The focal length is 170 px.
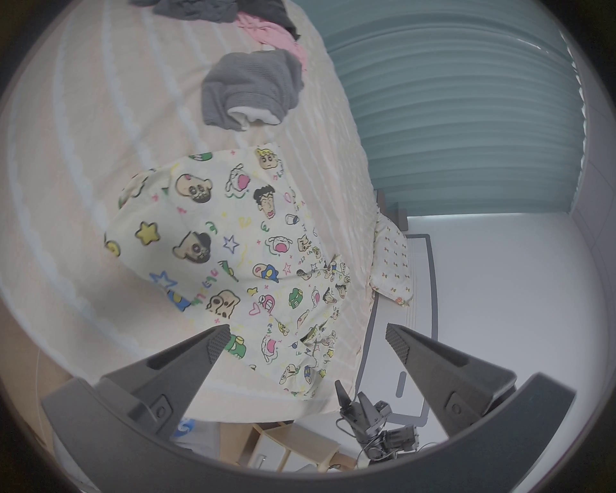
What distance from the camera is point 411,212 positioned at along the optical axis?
1.613m

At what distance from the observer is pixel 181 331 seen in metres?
0.157

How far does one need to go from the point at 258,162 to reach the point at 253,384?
392mm

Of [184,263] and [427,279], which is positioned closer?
[184,263]

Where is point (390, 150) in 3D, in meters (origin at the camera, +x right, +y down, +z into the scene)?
(0.720, -0.835, 1.225)

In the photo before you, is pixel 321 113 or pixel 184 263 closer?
pixel 184 263

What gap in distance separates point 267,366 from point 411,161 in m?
1.691

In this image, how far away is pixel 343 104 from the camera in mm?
763

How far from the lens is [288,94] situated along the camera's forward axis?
24.3 cm

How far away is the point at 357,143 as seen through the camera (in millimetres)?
926

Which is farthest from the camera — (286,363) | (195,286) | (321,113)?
(321,113)

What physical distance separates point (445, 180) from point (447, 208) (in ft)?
1.091

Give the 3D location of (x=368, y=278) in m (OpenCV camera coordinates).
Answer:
(0.365, 0.190, 0.940)

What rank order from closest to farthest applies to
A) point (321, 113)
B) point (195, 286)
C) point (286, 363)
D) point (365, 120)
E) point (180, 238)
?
point (180, 238), point (195, 286), point (286, 363), point (321, 113), point (365, 120)

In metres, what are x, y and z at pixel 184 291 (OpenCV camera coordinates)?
(-0.132, 0.048, 0.151)

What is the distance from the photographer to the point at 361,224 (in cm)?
84.7

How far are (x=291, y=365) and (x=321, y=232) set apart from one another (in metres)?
0.345

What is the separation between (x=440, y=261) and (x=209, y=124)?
1.590m

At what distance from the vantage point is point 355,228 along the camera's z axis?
759 millimetres

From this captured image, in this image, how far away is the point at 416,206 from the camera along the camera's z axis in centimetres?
155.4

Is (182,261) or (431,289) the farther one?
(431,289)

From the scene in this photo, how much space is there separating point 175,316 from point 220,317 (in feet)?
0.194

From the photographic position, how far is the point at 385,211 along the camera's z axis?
1608mm
